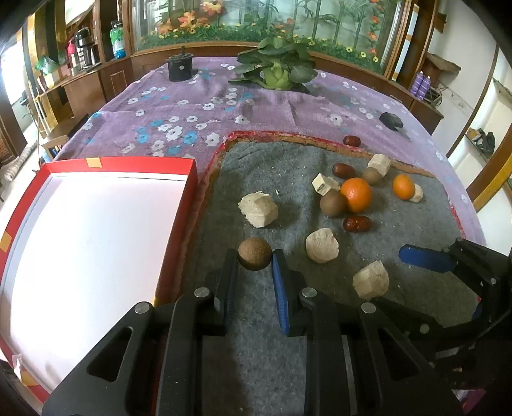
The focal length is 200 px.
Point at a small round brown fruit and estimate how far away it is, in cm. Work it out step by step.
Location: (254, 258)
Edge pixels: (255, 236), (255, 270)
Size in the image = 270 - 236 = 34 px
Actual size: about 2.0 cm
Distance from the camera = focal length * actual size / size in the image = 200 * 2.0 / 34 = 11.8 cm
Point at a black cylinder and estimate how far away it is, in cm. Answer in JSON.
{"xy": [180, 67], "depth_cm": 34.1}
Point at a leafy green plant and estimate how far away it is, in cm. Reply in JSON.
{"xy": [277, 69], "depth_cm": 30.5}
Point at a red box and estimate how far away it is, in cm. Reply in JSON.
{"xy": [96, 166], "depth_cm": 17.2}
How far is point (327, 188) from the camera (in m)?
0.176
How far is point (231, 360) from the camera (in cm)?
10.0
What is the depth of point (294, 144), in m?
0.226
